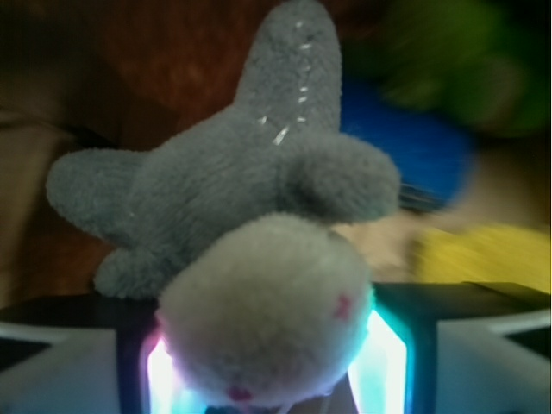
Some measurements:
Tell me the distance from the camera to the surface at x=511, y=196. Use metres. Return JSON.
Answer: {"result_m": 0.092}
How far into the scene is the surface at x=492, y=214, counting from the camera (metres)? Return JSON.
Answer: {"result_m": 0.093}
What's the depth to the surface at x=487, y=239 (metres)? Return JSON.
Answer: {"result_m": 0.076}
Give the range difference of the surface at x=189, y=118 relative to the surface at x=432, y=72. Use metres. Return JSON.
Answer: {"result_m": 0.047}
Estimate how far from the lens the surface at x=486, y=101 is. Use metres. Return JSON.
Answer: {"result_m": 0.074}
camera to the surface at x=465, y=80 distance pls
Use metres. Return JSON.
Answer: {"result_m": 0.074}
